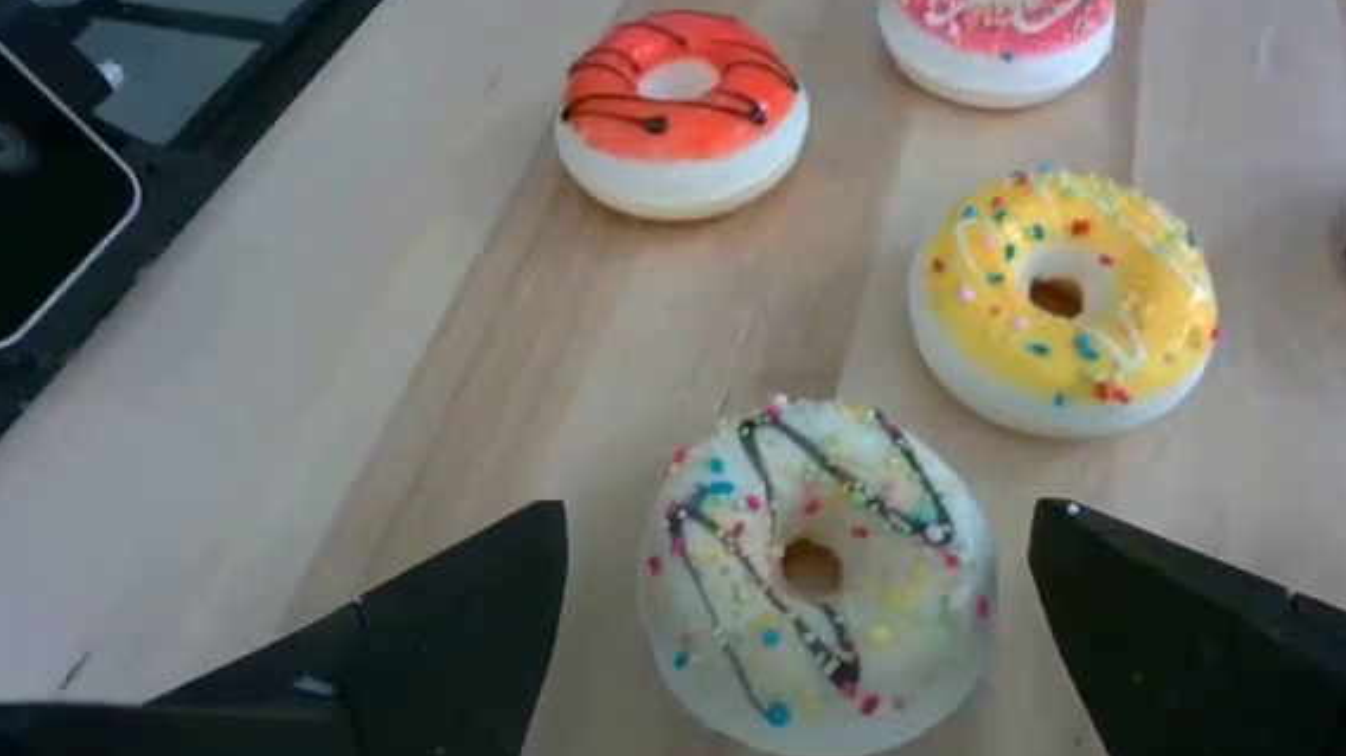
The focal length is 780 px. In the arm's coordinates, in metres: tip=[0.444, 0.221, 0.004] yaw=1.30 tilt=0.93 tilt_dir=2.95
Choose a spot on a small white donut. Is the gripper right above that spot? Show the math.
Small white donut: at (813, 572)
Spot straight below the gripper: (819, 541)
Gap right in the picture ≈ -0.002 m
Gap up in the picture ≈ -0.006 m
Picture right, in the arm's axes = (cos(yaw), sin(yaw)) = (cos(1.30), sin(1.30)) = (0.267, 0.964)
Picture up, in the arm's axes = (-sin(yaw), cos(yaw)) = (-0.964, 0.267)
Move = gap right × picture right + gap up × picture up = -0.002 × (0.267, 0.964) + (-0.006) × (-0.964, 0.267) = (0.005, -0.004) m
Goal = tip + move = (0.444, 0.221) + (0.005, -0.004) = (0.449, 0.217) m
Distance to move = √(0.005² + (-0.004)²) = 0.006 m
Lined up (within 0.02 m)? 0.006 < 0.02, so yes
